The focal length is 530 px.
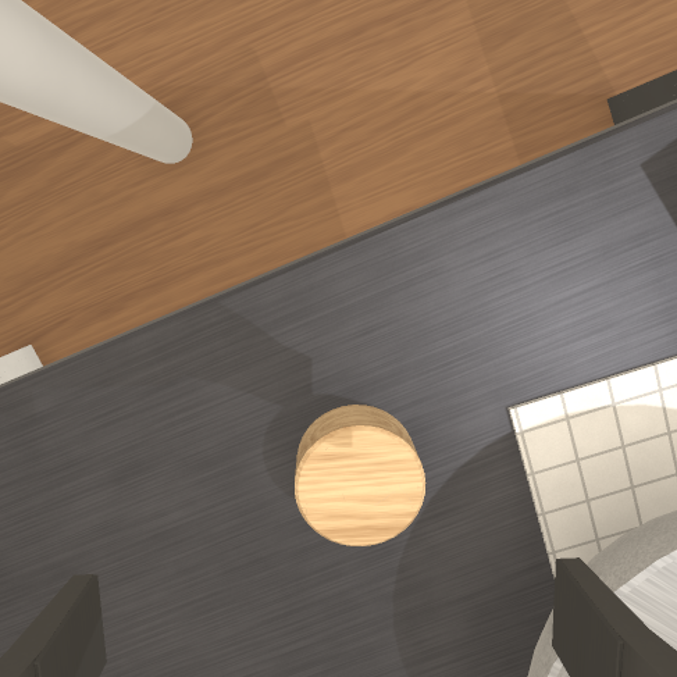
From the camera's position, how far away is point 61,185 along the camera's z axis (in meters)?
1.005

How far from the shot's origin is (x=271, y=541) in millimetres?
233

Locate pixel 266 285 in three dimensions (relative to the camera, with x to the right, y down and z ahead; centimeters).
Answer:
(-2.9, -2.1, 20.9)

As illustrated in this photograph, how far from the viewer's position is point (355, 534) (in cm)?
20.5

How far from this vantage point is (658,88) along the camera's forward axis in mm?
867

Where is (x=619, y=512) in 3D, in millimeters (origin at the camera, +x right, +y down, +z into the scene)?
(121, 75, 233)

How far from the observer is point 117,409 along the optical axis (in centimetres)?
21.8

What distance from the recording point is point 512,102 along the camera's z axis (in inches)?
39.49

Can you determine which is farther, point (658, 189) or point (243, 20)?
point (243, 20)

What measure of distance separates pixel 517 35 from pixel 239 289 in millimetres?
1010

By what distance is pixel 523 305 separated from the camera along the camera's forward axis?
0.703 feet

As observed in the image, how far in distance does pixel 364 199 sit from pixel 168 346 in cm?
87.3

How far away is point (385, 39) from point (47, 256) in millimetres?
771

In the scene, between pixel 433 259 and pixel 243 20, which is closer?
pixel 433 259

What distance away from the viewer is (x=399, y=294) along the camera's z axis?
211 millimetres

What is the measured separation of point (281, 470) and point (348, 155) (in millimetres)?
888

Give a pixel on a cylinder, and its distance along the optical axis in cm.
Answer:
[357, 476], 20.0 cm
